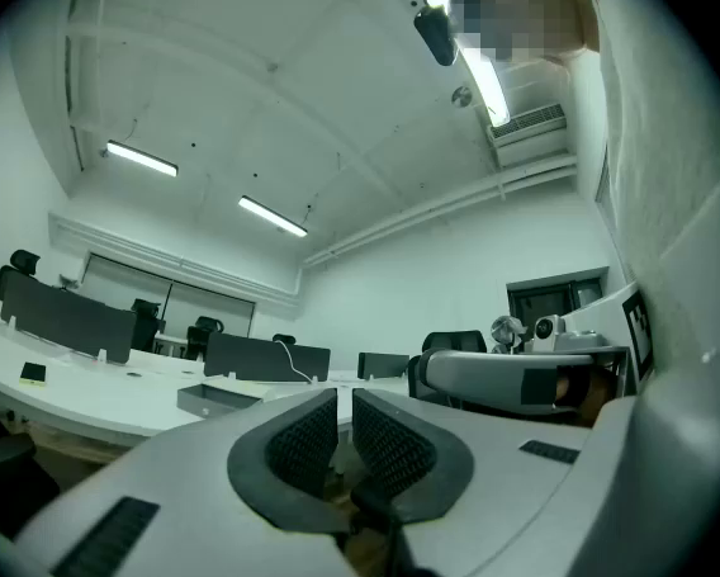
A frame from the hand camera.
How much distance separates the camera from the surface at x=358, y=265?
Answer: 3.51m
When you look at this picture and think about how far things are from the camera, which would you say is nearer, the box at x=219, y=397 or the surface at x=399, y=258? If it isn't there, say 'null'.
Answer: the box at x=219, y=397
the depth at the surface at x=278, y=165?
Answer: 2.41m
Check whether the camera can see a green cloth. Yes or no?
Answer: no
